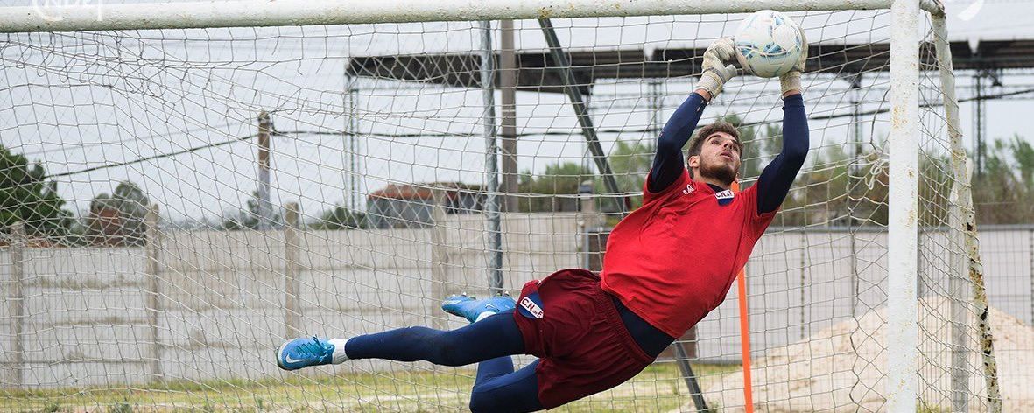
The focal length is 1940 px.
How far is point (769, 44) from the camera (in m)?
8.477
